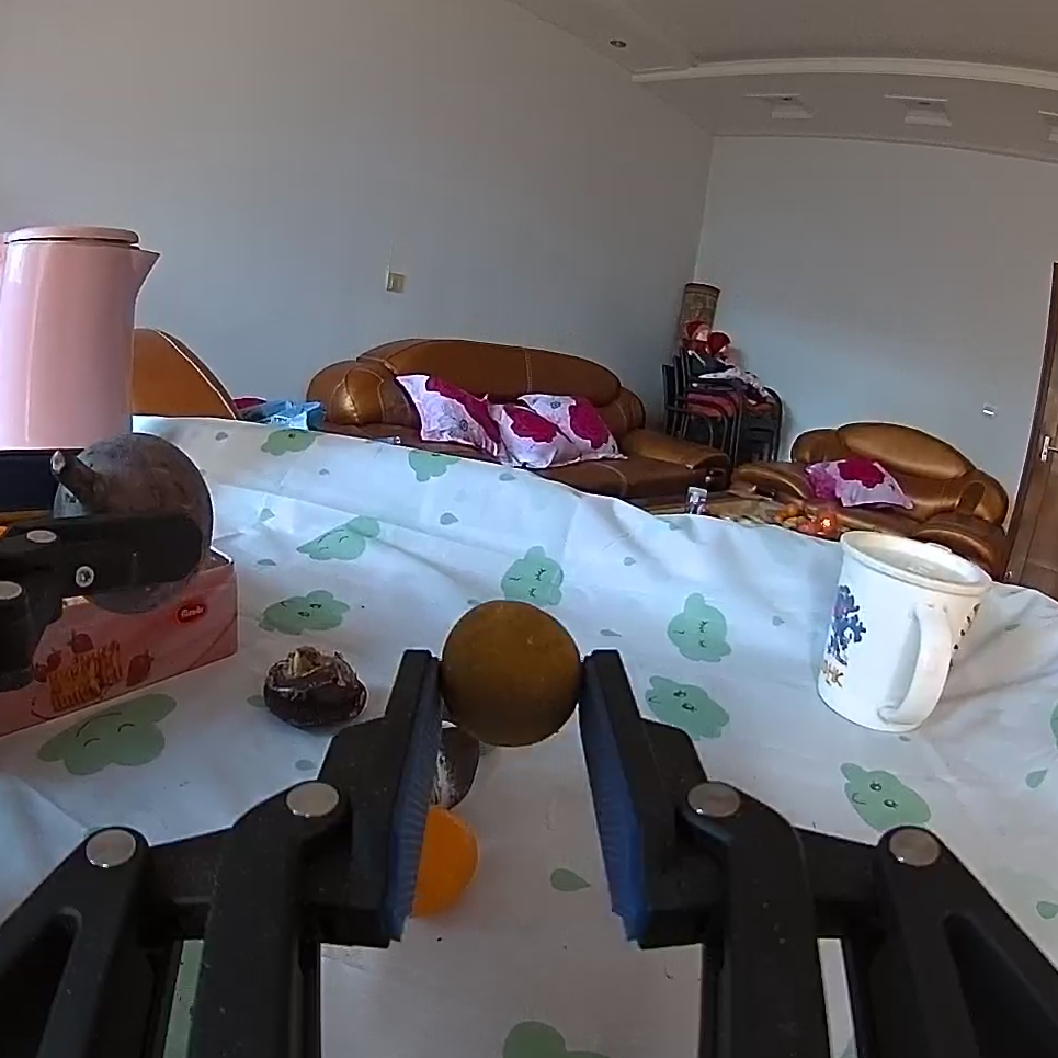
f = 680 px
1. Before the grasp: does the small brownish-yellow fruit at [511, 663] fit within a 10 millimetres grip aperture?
Nope.
